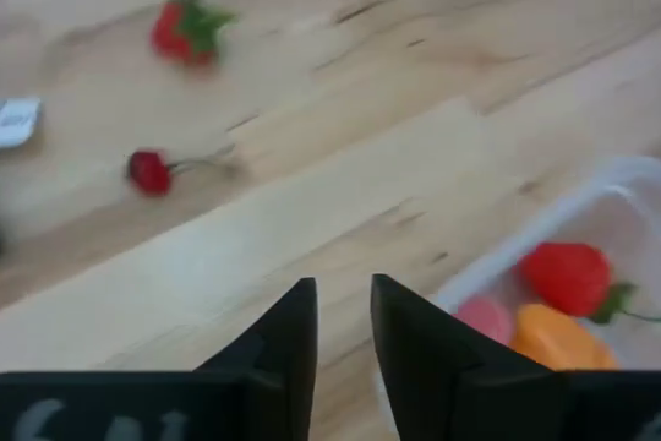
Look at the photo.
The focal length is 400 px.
Query: Which direction must the red strawberry at pixel (x=181, y=28) be moved, horizontally, to be centred in the photograph?
Result: right
Query: As seen in the picture, which way should the gripper move horizontally to make room between itself and the small red cherry at pixel (x=149, y=170)?
Result: right
Query: With the red strawberry at pixel (x=181, y=28) as the fixed target, is the small red cherry at pixel (x=149, y=170) moved down or up in the image?
Result: up
Query: gripper goes 8 inches forward, fingertips past the red strawberry at pixel (x=181, y=28)?
Result: yes
